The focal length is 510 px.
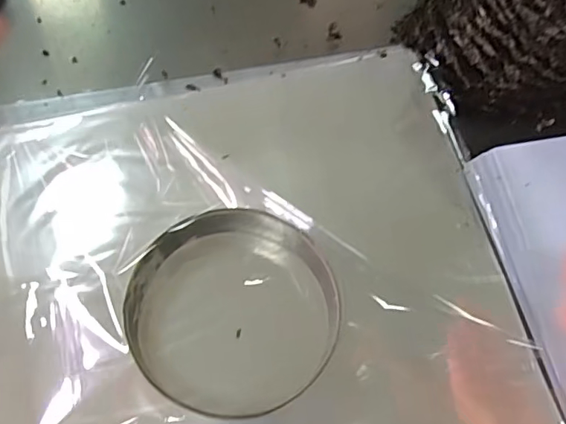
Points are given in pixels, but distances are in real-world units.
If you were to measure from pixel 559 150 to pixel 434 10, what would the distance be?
195 mm

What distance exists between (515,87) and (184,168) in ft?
1.095

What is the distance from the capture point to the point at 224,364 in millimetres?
439

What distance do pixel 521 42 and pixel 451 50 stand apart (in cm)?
7.7

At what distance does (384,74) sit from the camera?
587 millimetres

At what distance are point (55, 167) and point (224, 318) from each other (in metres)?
0.234

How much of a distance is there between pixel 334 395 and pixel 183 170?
0.267 meters

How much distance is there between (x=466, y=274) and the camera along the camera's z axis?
19.85 inches

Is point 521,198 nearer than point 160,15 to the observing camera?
Yes

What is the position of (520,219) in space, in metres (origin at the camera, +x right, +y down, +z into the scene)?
(0.230, 0.011, 0.532)

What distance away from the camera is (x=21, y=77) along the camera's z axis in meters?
0.584

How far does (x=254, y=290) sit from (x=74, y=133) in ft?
0.853

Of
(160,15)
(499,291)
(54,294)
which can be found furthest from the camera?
(160,15)

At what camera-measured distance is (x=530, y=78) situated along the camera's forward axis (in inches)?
20.54

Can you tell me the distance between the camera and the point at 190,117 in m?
0.553

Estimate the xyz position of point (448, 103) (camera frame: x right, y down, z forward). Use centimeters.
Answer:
(16.5, -10.7, 55.5)

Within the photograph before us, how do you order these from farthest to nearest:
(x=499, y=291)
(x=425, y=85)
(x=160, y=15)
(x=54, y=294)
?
(x=160, y=15) → (x=425, y=85) → (x=499, y=291) → (x=54, y=294)

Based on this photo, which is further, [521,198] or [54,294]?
[521,198]

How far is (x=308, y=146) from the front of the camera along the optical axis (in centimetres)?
54.5

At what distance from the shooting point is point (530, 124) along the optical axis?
1.921 feet

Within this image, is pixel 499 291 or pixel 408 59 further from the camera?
pixel 408 59

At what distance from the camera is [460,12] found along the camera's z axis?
0.534 metres

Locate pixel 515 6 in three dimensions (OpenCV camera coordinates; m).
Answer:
(0.193, -0.170, 0.479)
